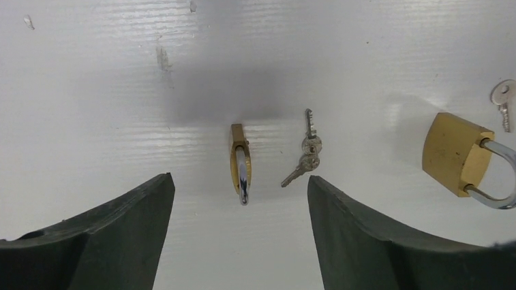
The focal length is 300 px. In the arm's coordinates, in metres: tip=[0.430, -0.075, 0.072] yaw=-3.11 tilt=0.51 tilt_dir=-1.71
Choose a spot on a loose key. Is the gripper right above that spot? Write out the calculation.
Loose key: at (504, 96)
Going straight down, the gripper lands at: (239, 162)
Error right in the picture ≈ 0.196 m
Error up in the picture ≈ 0.024 m
Picture right, in the arm's axes = (cos(yaw), sin(yaw)) = (cos(-3.11), sin(-3.11)) = (-1.000, -0.032)
Picture up, in the arm's axes = (-sin(yaw), cos(yaw)) = (0.032, -1.000)
Move = error right · picture right + error up · picture up = 0.196 · (-1.000, -0.032) + 0.024 · (0.032, -1.000) = (-0.195, -0.030) m
Goal = tip + move = (0.430, -0.075) + (-0.195, -0.030) = (0.235, -0.105) m
Length of the move = √((-0.195)² + (-0.030)²) = 0.197 m
Lined up (within 0.02 m)? 0.197 ≥ 0.02, so no
